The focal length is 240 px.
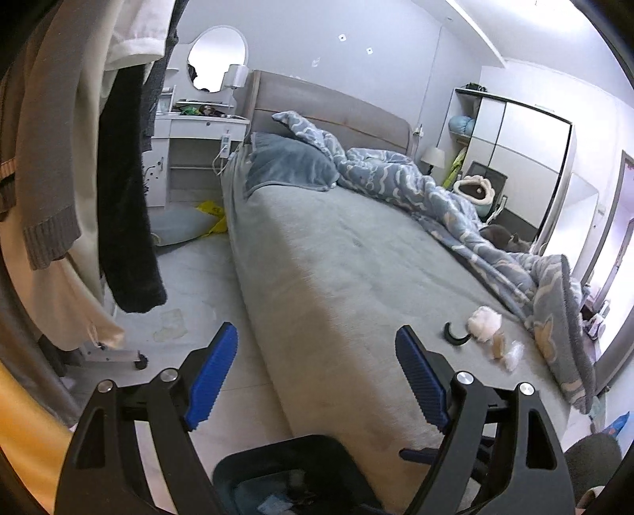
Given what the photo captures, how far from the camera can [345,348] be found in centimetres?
35.4

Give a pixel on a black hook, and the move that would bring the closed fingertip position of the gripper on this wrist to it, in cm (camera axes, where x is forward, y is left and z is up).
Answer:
(453, 338), offset (21.4, -23.1, -9.3)

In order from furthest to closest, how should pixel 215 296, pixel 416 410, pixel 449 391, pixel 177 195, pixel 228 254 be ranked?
pixel 177 195 → pixel 228 254 → pixel 215 296 → pixel 416 410 → pixel 449 391

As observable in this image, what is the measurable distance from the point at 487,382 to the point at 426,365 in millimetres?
332

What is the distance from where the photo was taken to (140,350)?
599 mm

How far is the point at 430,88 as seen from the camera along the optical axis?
1.91m

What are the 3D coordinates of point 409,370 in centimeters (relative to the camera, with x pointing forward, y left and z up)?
(9.2, -4.0, -4.7)

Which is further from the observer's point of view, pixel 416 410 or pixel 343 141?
pixel 343 141

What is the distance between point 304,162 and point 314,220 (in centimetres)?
48.5

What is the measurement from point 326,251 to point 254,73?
1537 millimetres

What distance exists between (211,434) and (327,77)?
2230 mm

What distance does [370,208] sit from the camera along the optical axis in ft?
3.09

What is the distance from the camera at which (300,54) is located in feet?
4.45

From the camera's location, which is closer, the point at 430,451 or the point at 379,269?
the point at 430,451

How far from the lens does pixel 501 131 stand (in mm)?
1639

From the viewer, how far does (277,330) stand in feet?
1.79

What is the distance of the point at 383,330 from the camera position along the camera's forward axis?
356 mm

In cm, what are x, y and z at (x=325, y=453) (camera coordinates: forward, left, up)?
(31.1, -1.6, -31.6)
